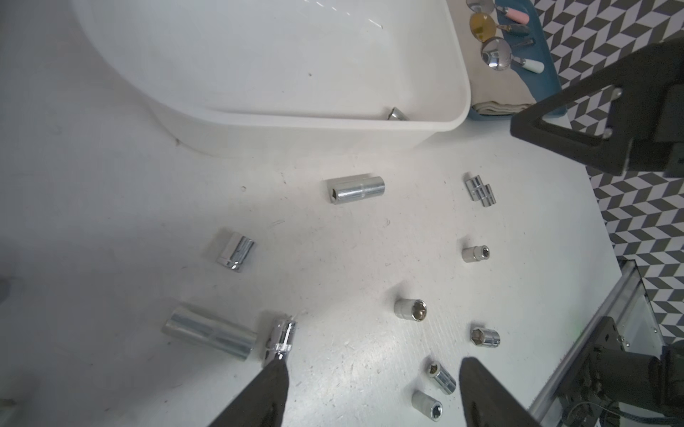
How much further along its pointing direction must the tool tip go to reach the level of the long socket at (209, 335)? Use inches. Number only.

1.3

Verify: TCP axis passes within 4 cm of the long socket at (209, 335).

No

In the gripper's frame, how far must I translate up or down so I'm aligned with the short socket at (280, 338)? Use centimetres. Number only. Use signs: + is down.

4.2

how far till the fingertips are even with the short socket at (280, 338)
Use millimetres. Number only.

43

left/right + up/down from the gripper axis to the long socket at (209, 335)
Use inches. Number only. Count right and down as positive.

[-3.3, 1.0]

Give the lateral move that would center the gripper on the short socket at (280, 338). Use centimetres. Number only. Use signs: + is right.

-4.8

